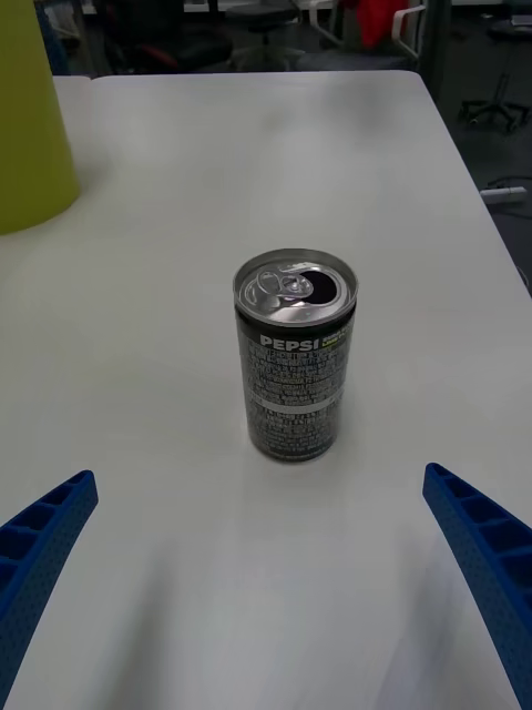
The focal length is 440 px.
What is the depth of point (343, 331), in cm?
17.9
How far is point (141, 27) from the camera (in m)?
2.185
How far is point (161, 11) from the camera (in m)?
2.202
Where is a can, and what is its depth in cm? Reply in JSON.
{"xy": [294, 326], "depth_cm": 16.9}
